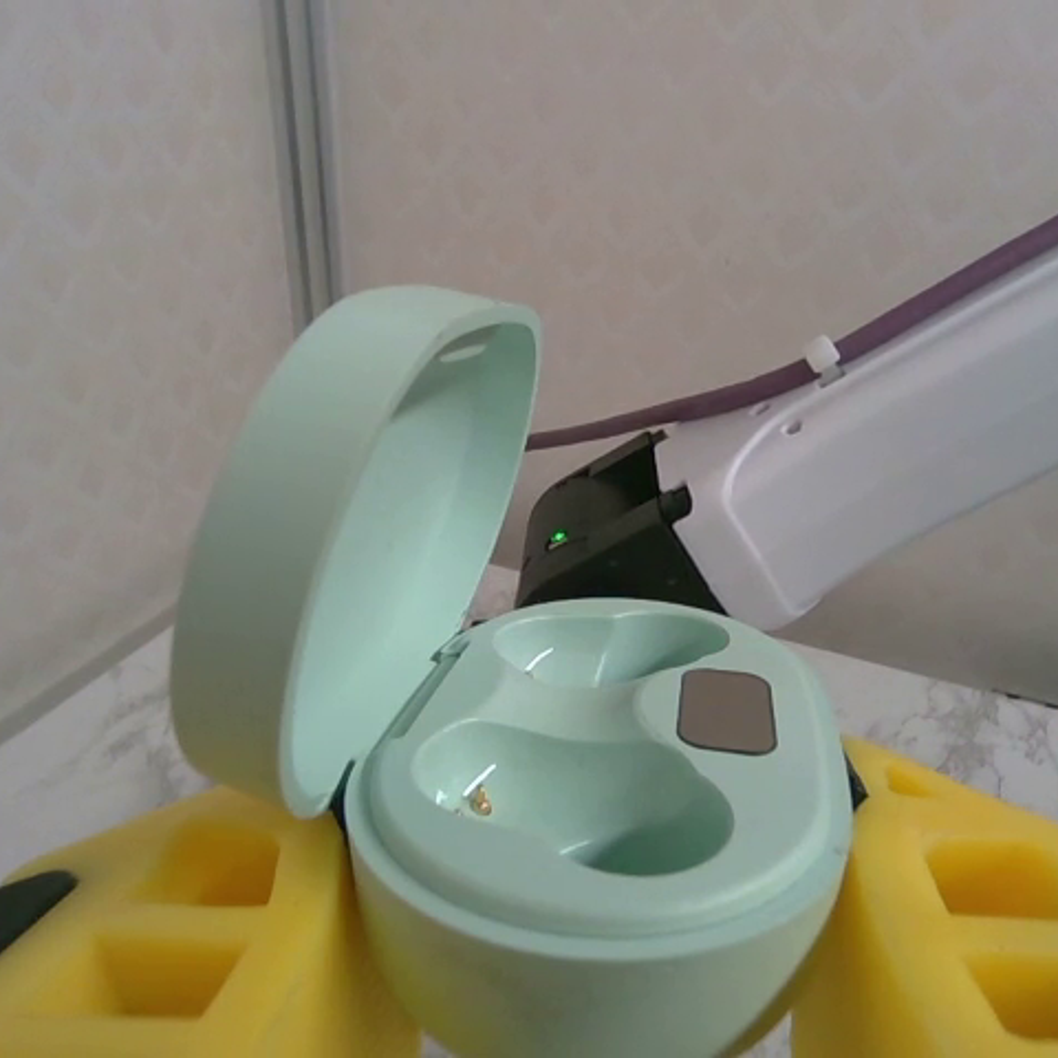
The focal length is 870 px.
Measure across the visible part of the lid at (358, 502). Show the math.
Physical span ≈ 4.6 cm
Edge pixels: (238, 784), (449, 292)
Apparent span = √((449 − 238)² + (784 − 292)²) = 535 px
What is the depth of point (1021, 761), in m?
0.597
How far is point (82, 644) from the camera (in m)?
0.644
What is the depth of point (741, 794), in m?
0.074
